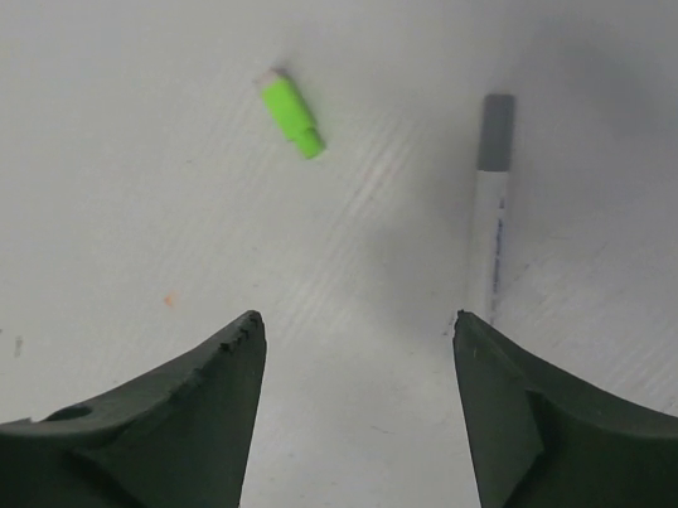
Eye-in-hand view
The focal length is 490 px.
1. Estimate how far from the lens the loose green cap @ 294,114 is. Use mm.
215 mm.
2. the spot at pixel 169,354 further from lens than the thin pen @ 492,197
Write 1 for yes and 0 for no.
1
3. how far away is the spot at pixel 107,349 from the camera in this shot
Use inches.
11.5 in.
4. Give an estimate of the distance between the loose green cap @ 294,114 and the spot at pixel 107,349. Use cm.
18.2 cm.
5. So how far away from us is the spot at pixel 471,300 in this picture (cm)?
22.1 cm.
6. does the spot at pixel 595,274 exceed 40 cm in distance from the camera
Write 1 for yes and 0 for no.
0
